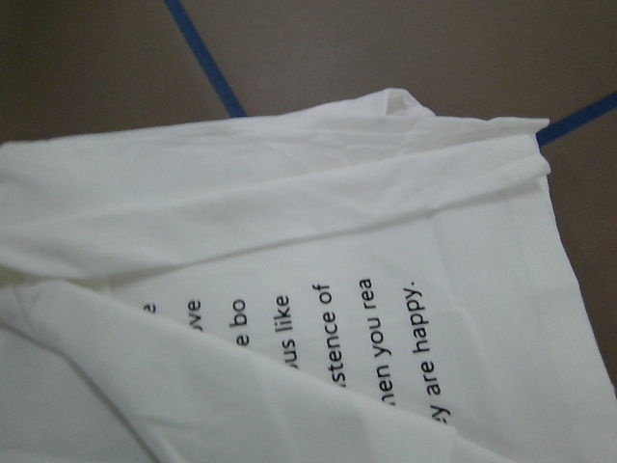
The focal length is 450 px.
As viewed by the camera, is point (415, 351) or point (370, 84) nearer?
point (415, 351)

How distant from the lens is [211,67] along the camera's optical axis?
11.81 inches

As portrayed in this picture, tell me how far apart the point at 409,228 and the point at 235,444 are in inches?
5.71

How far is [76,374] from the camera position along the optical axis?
23.1cm

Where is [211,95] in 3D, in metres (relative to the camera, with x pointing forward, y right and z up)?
(0.292, -0.064, 0.088)

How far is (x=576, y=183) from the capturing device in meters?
0.265

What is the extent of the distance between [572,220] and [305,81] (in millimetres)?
184

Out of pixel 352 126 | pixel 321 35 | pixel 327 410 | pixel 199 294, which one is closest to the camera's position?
pixel 327 410

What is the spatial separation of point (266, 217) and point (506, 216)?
0.452ft

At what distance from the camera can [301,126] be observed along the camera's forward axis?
11.02 inches

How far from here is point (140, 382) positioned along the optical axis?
0.735ft

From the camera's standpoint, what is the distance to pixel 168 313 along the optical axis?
0.240m

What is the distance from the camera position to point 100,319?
0.237 meters

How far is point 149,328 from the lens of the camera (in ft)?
0.766

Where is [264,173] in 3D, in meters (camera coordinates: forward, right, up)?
(0.270, -0.027, 0.034)

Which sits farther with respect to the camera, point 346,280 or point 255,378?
point 346,280

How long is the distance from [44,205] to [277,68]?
168mm

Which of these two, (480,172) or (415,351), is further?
(480,172)

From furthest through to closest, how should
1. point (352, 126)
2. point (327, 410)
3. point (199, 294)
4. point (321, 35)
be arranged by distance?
point (321, 35), point (352, 126), point (199, 294), point (327, 410)

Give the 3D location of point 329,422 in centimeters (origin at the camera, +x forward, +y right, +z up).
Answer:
(21.8, 1.0, -9.4)

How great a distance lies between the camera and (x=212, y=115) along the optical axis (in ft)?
0.941

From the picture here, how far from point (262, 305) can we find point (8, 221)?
6.32 inches

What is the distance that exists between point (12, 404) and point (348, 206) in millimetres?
206
